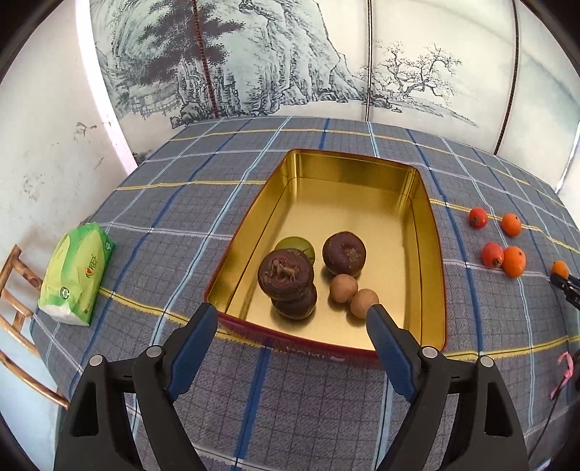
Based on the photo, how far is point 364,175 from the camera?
283 millimetres

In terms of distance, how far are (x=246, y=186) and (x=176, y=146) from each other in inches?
12.35

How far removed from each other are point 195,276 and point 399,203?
10.58 inches

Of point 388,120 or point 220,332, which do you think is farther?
point 388,120

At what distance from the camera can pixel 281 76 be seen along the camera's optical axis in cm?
52.0

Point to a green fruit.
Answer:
(301, 245)

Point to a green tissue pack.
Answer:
(78, 274)

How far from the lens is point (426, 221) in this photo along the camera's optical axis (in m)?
0.204

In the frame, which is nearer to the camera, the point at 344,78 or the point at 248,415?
the point at 248,415

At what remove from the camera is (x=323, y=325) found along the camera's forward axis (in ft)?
0.592

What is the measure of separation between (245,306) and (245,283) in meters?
0.024

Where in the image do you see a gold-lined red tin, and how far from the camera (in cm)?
[428, 225], 19.8 cm

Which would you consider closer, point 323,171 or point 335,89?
point 323,171

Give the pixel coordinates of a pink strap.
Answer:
(569,366)

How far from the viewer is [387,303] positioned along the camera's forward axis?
0.614 feet

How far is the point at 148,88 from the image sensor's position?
0.533 meters

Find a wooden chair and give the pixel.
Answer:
[17, 304]

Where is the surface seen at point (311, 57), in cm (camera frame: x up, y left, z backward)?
(53.4, -6.0, -46.5)

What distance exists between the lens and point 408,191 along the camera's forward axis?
0.888 ft

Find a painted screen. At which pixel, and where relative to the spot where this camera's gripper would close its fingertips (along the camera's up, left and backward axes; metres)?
(254, 73), offset (0.551, 0.110, -0.385)

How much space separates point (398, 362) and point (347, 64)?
0.696 meters

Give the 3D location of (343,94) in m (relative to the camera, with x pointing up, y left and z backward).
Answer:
(0.450, -0.157, -0.544)

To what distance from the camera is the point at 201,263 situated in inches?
9.06
